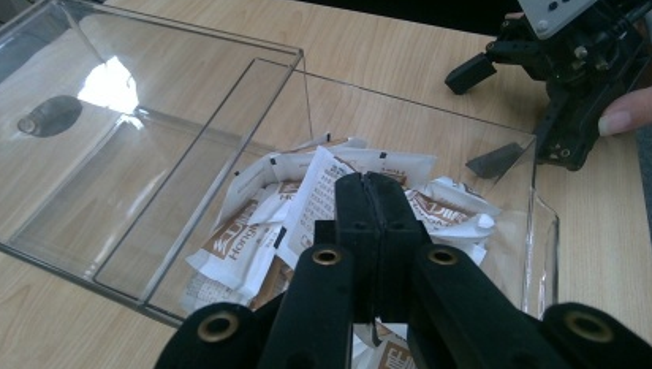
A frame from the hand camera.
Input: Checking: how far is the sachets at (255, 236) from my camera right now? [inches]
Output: 7.6
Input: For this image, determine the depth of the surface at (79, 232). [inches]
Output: 10.3
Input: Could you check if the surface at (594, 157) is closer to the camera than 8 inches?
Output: no
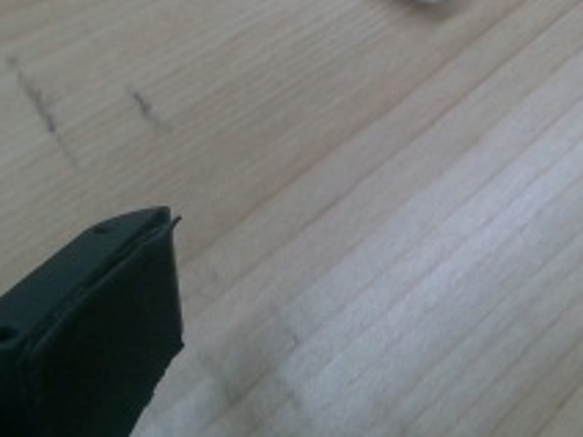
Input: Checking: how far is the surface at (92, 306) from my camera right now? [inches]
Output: 2.8
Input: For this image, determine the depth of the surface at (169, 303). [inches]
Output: 3.6
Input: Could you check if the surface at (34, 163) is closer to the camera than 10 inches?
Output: yes
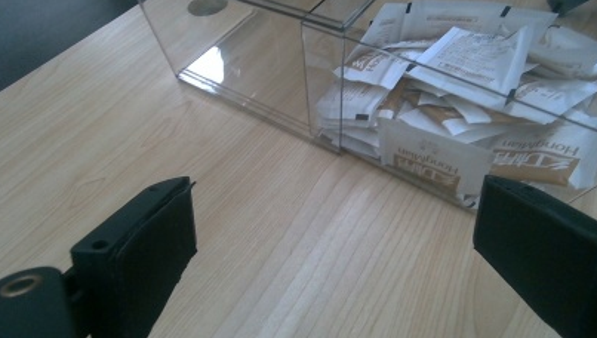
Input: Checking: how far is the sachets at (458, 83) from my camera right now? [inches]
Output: 7.5
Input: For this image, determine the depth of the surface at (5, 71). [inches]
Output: 52.6
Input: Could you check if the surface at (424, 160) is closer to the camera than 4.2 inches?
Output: no
